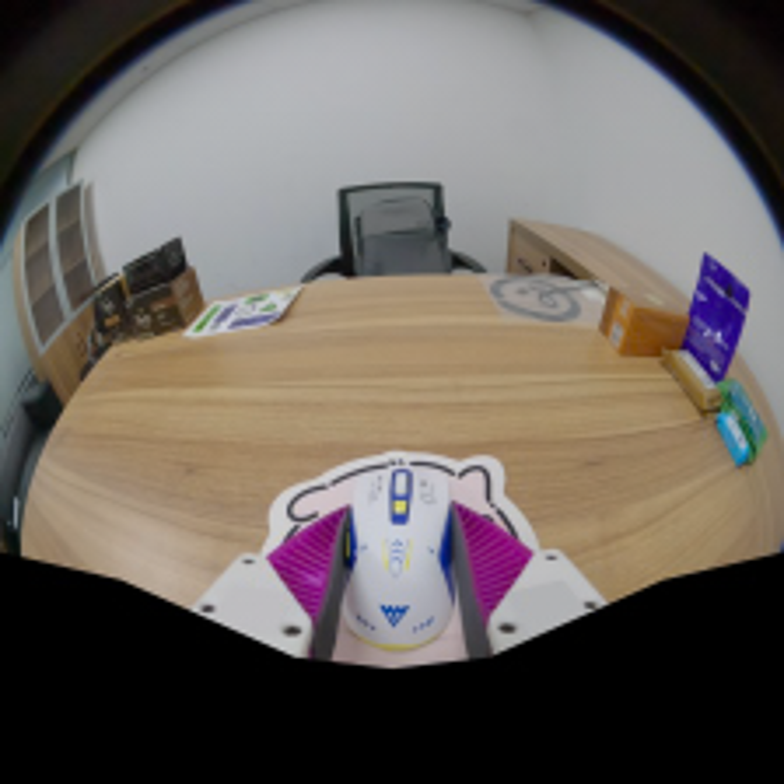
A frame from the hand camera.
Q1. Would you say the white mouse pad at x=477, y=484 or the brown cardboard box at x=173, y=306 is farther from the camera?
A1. The brown cardboard box

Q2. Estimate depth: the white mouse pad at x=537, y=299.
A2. 455mm

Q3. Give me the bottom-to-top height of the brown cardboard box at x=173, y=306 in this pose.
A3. 82mm

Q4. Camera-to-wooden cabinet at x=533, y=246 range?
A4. 918mm

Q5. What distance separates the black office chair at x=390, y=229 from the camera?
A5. 998mm

